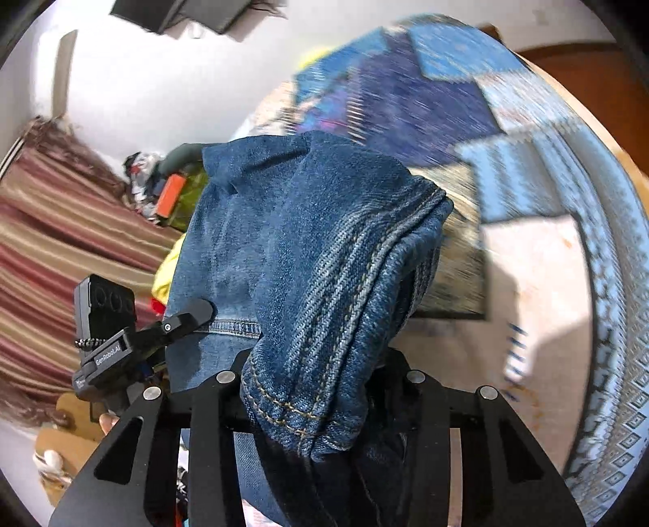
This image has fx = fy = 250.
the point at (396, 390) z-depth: 76 mm
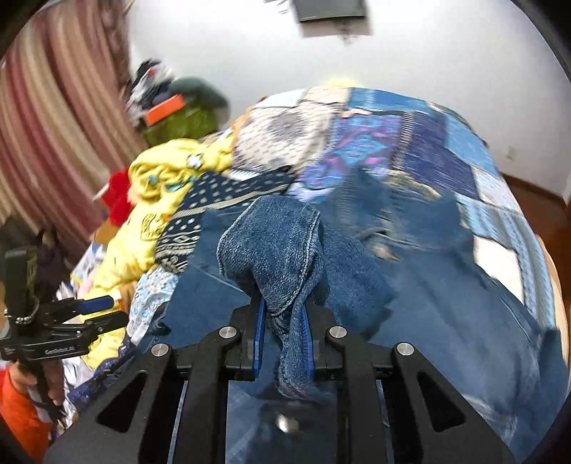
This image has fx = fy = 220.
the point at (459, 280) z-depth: 183 mm
